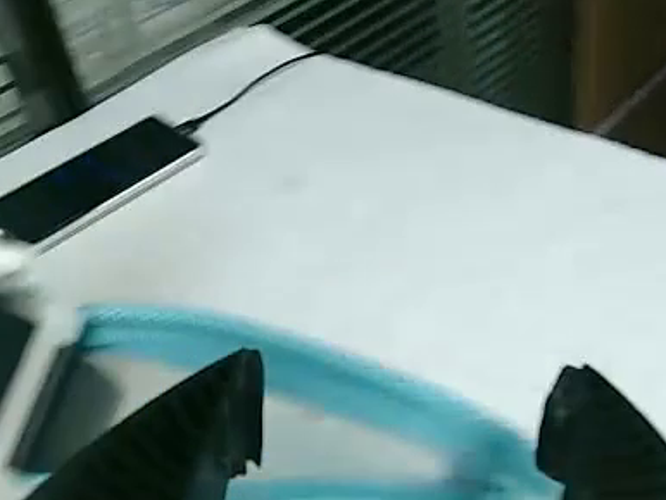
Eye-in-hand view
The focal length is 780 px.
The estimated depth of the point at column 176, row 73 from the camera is 67.2cm.
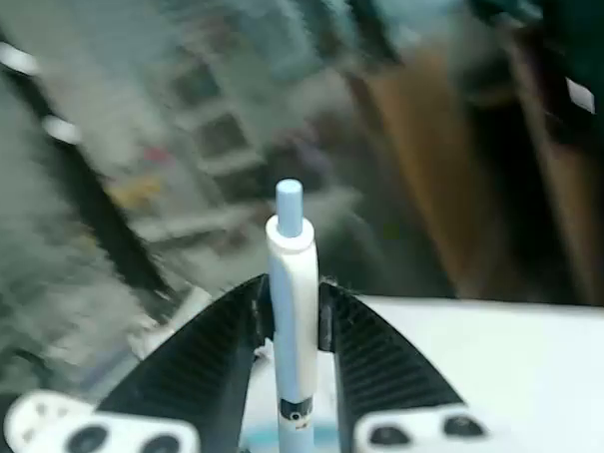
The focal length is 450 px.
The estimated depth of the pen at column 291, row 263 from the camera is 12.3cm.
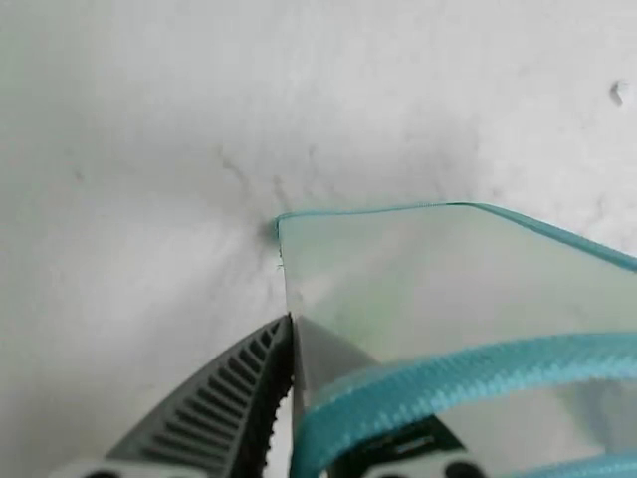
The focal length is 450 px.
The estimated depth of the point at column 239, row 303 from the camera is 27.2cm.
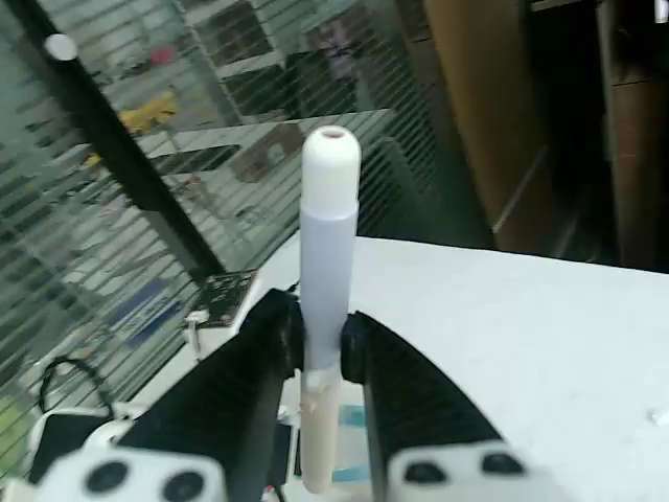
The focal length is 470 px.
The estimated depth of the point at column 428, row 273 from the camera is 64.5cm.
